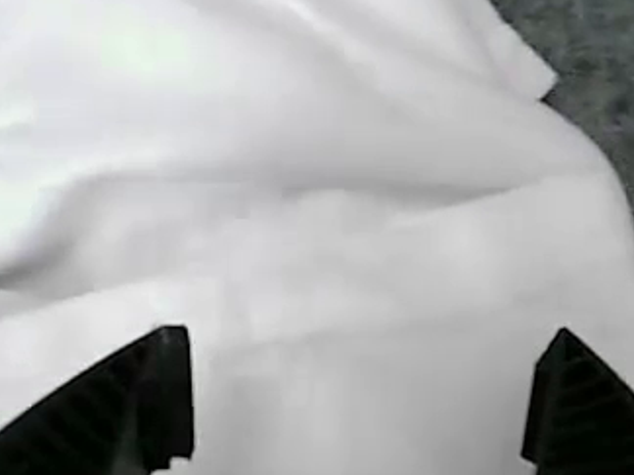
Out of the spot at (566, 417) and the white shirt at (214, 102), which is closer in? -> the spot at (566, 417)
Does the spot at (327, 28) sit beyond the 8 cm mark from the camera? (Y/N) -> Y
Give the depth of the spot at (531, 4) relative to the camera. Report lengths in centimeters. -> 18.4 cm
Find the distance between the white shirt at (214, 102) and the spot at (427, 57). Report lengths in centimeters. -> 4.4 cm
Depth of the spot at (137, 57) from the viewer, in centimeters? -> 16.6 cm
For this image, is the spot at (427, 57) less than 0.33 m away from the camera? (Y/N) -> Y
